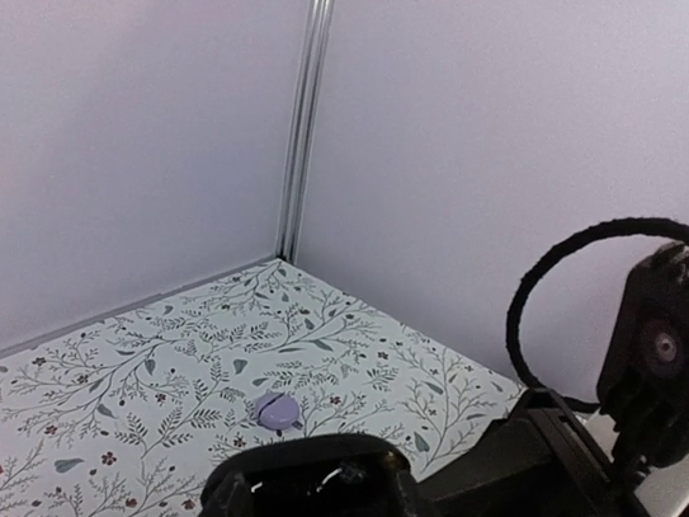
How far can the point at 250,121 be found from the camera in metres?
0.711

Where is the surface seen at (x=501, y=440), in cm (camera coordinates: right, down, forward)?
(5.2, 5.8, 12.6)

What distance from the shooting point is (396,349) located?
25.30 inches

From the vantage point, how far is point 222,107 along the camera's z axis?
65.1 cm

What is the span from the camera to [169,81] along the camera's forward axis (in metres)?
0.554

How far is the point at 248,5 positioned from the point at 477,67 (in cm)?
37.4

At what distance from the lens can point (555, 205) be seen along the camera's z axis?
582 millimetres

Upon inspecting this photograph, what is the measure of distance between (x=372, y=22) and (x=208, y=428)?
0.679 meters

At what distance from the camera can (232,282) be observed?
28.87 inches

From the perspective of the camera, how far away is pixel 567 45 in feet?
1.671

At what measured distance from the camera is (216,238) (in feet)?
2.441

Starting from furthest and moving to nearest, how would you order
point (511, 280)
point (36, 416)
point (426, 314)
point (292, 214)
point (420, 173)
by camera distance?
1. point (292, 214)
2. point (426, 314)
3. point (420, 173)
4. point (511, 280)
5. point (36, 416)

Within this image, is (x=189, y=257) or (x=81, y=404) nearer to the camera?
(x=81, y=404)

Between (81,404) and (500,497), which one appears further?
(81,404)

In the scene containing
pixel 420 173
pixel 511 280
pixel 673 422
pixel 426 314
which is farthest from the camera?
pixel 426 314

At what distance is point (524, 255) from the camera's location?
627 millimetres

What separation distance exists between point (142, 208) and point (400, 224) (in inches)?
16.75

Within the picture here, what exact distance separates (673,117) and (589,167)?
14.5 centimetres

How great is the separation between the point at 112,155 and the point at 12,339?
0.975 feet

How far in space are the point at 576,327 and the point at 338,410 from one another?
1.264 ft

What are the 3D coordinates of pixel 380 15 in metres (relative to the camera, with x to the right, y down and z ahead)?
(0.066, -0.419, 0.670)

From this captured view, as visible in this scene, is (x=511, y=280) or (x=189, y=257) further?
(x=189, y=257)

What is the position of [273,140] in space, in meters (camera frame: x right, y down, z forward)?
(-0.129, -0.218, 0.772)
